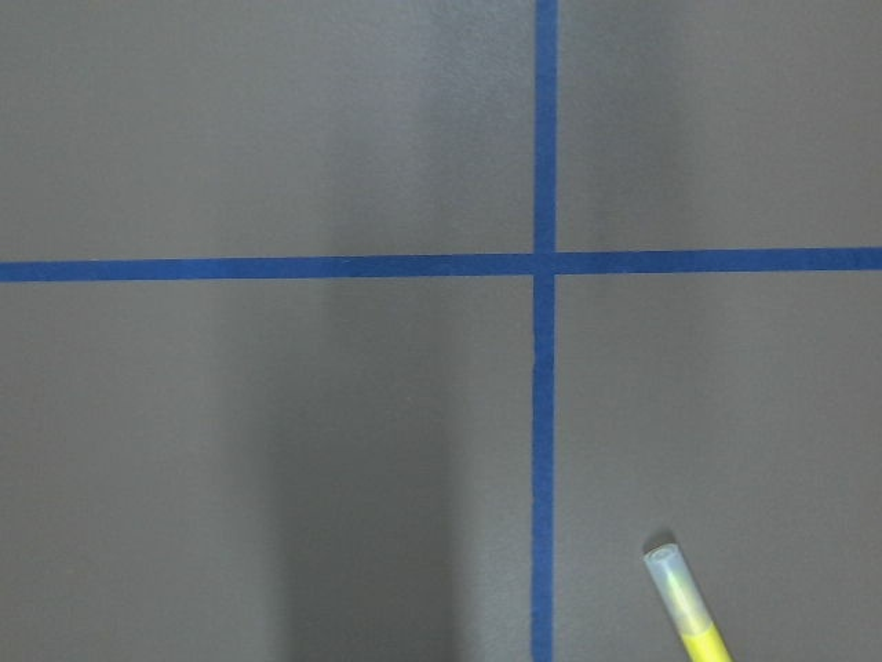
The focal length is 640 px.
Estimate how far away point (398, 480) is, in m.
0.293
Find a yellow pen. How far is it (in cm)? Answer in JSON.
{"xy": [666, 564], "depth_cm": 28.0}
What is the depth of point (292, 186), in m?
0.296
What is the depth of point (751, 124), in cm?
27.8
